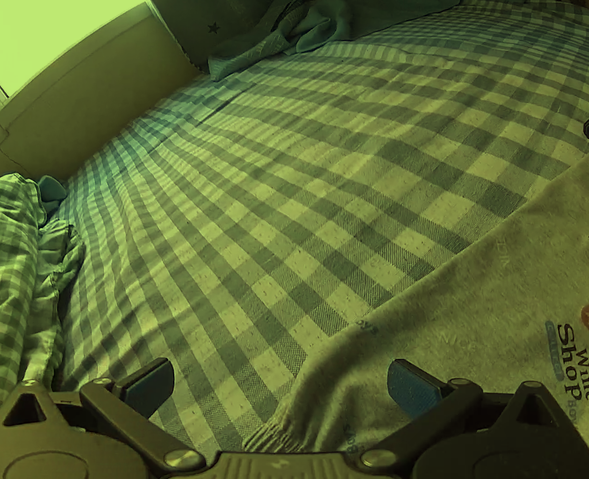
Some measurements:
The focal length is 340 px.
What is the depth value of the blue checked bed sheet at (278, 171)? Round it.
Roughly 13 inches from the viewpoint.

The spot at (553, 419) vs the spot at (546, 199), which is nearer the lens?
The spot at (553, 419) is closer to the camera.

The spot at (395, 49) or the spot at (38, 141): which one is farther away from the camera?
Probably the spot at (38, 141).

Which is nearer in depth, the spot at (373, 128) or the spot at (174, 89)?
The spot at (373, 128) is the nearer one.

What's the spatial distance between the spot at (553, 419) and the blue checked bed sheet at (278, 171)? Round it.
Looks like 12 inches.

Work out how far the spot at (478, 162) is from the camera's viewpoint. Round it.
Roughly 10 inches from the viewpoint.

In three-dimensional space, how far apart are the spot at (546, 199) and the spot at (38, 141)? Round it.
Approximately 39 inches.

